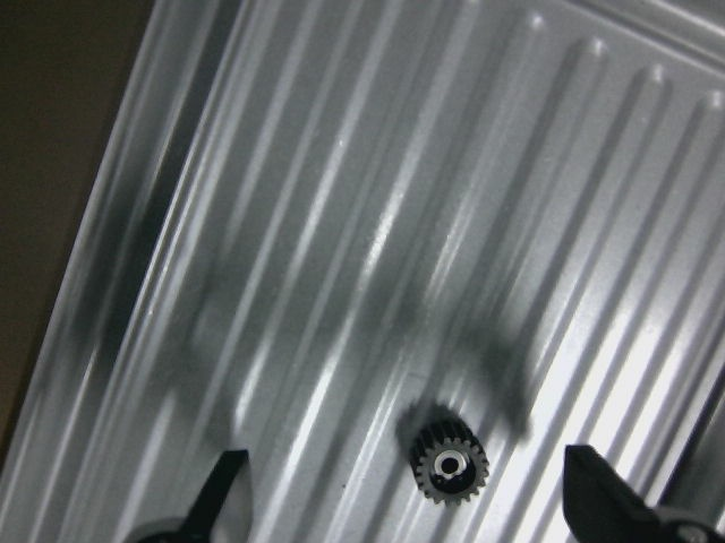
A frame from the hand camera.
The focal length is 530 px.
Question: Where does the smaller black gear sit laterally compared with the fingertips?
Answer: 0.5 inches right

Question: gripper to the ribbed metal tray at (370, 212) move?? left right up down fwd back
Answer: 0.4 inches left, 3.0 inches up, 0.0 inches forward

